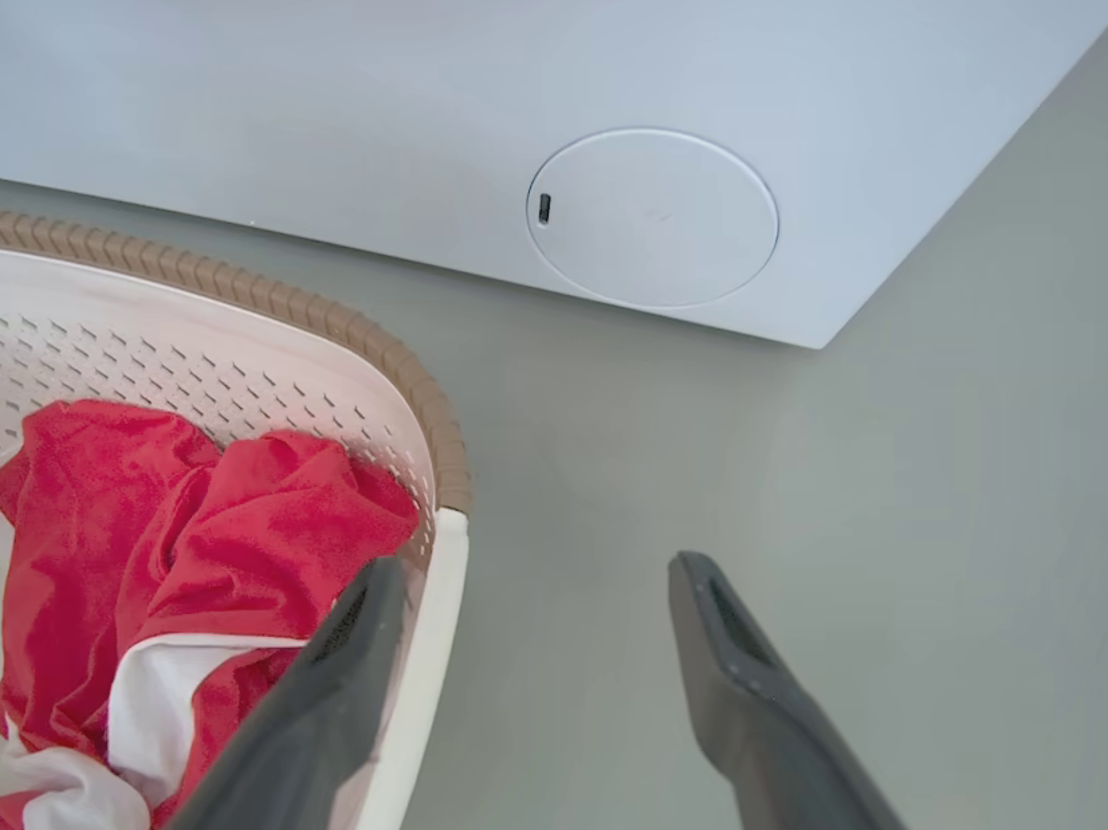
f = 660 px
- the round cover width, estimated (metres): 0.106
- the round cover depth from viewpoint (metres): 0.283
